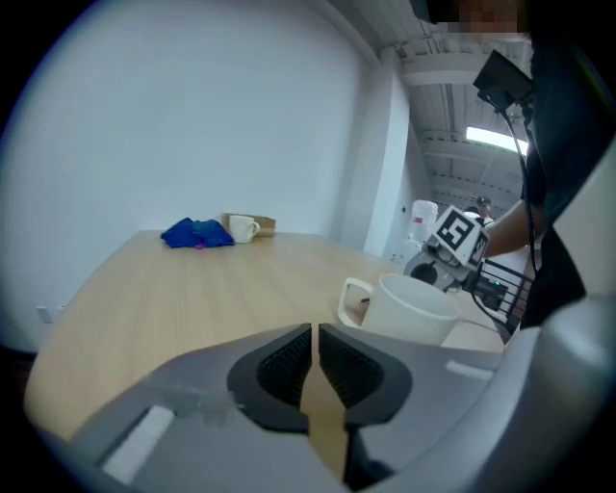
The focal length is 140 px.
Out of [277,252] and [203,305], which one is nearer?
[203,305]

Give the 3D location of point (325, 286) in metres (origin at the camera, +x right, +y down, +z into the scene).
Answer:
(0.034, 0.084, 0.313)

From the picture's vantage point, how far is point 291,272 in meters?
0.35

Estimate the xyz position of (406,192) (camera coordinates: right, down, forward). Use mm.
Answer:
(1426, -837, 1844)

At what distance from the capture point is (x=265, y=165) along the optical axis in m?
0.65

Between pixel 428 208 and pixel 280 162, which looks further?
pixel 428 208

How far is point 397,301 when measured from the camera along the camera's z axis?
0.11m

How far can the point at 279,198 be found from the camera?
29.98 inches

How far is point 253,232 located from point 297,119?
0.69m

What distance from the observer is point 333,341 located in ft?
0.29

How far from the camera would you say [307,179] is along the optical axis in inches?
32.47

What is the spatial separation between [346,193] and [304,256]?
79.8 centimetres

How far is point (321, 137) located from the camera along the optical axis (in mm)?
778

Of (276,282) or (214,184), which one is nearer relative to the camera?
(276,282)

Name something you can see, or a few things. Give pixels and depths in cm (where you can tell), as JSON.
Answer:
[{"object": "mug", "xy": [413, 306]}, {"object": "crumpled blue cloth", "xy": [197, 233], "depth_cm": 37.0}]

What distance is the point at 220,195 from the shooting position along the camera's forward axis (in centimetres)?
57.3

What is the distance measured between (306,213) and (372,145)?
28.41 inches

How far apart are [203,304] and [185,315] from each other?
32 millimetres
